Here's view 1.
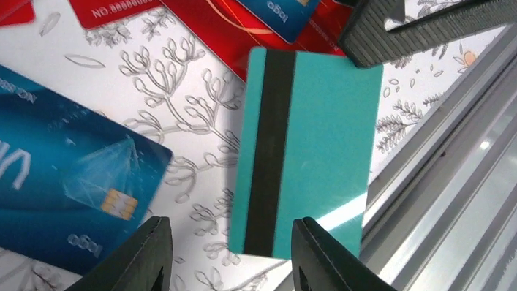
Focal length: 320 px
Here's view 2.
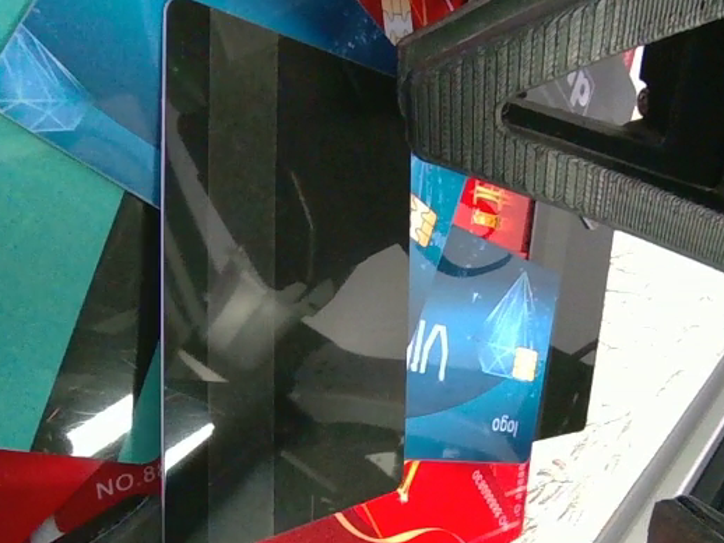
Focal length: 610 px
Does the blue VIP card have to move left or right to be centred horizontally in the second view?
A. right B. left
B

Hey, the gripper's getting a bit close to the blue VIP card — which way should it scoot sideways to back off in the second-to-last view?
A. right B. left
A

